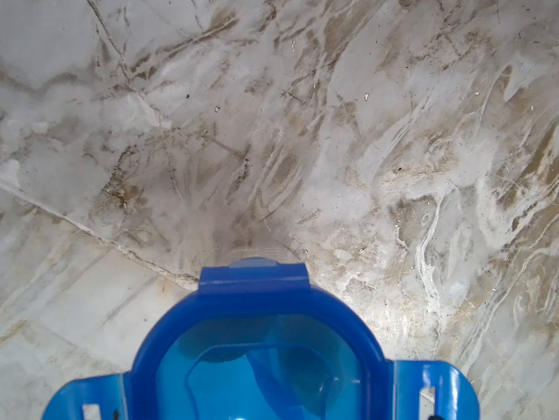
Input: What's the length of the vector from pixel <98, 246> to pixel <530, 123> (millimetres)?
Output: 318 mm.
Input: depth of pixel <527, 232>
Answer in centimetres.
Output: 24.9 cm.
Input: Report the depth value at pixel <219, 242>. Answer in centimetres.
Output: 23.6 cm.
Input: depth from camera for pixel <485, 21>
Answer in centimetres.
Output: 24.0 cm.
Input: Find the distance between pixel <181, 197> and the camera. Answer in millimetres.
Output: 234 mm.
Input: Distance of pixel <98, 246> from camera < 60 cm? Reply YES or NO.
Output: YES.
